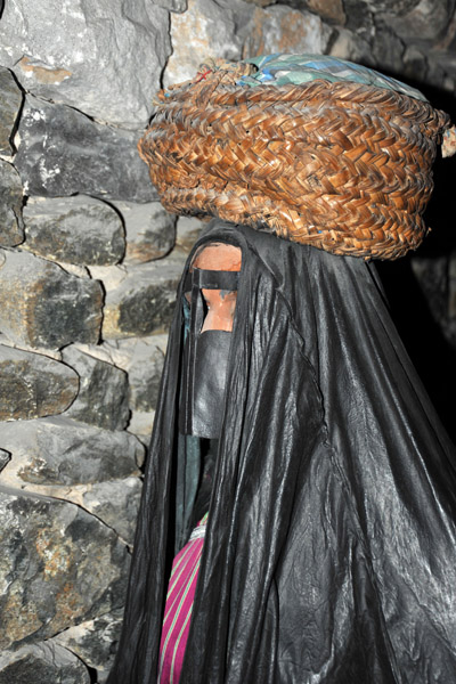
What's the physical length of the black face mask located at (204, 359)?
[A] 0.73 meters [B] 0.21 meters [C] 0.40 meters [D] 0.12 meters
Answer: [B]
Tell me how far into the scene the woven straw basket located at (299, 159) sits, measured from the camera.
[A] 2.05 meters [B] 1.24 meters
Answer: [B]
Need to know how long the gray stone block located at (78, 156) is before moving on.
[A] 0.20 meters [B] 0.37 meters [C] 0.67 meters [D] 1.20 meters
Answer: [A]
